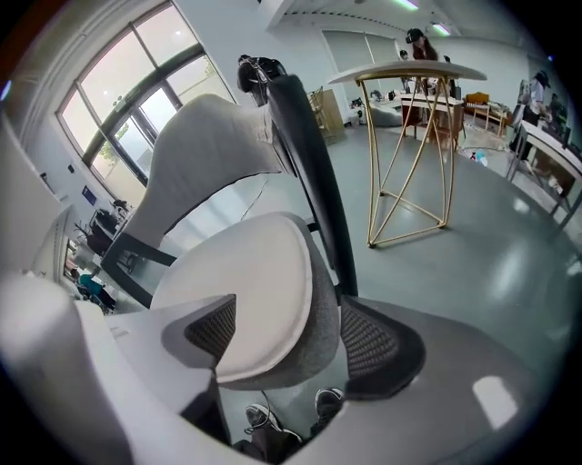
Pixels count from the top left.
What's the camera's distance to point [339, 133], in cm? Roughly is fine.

Around 197 centimetres.

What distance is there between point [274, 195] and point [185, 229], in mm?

Best guess: 1521 millimetres.

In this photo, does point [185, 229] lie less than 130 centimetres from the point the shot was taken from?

no

